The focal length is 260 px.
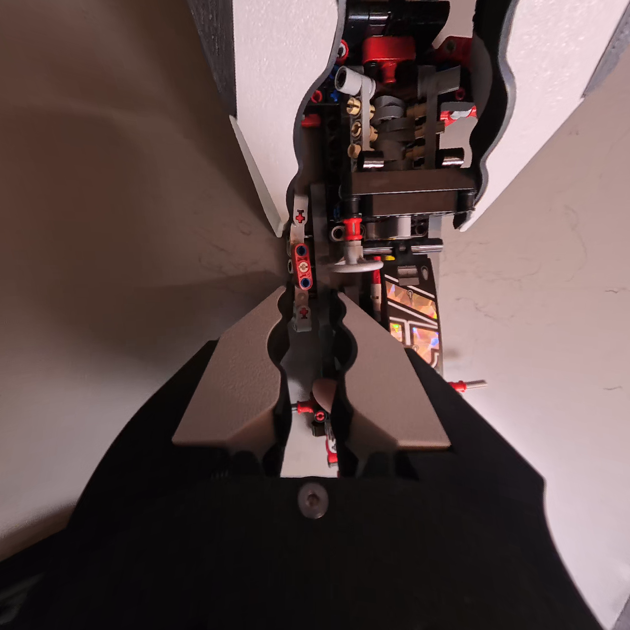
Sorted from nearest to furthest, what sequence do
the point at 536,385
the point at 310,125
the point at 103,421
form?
1. the point at 310,125
2. the point at 103,421
3. the point at 536,385

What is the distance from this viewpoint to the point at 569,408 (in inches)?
8.03

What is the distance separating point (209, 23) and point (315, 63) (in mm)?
27

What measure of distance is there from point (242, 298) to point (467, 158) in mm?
151

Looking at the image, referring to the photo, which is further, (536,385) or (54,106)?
(536,385)

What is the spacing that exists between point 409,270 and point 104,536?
0.124 meters

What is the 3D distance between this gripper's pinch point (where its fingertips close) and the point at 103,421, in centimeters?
14.9

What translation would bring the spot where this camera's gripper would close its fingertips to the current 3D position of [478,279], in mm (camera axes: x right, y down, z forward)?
(104, -9, 17)

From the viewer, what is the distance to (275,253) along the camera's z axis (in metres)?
0.149

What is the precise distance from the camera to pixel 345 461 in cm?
15.8

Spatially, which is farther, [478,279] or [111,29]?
[478,279]

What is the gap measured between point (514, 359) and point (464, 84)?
0.168 meters

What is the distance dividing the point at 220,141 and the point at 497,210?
16.3cm

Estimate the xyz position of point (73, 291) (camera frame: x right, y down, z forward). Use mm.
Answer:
(-128, -12, 140)

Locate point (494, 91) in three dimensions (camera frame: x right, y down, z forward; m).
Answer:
(0.058, -0.072, 0.086)

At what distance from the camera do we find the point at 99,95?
4.81 inches

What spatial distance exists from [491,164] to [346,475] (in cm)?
17.2

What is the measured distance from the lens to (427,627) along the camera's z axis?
0.121 feet

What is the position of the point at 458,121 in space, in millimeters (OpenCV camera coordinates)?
(79, -106, 145)

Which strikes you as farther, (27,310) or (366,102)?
(27,310)

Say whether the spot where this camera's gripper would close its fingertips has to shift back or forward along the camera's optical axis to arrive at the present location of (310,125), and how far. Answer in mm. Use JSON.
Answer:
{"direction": "back", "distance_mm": 22}

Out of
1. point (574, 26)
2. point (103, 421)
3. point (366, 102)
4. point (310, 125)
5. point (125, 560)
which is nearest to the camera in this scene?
point (125, 560)

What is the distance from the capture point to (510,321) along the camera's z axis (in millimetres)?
179

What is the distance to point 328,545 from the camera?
0.044 m

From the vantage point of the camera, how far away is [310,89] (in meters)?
0.075

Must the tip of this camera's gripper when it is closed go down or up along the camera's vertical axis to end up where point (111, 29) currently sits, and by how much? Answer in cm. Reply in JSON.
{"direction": "up", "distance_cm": 11.2}

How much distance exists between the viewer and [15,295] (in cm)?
13.6
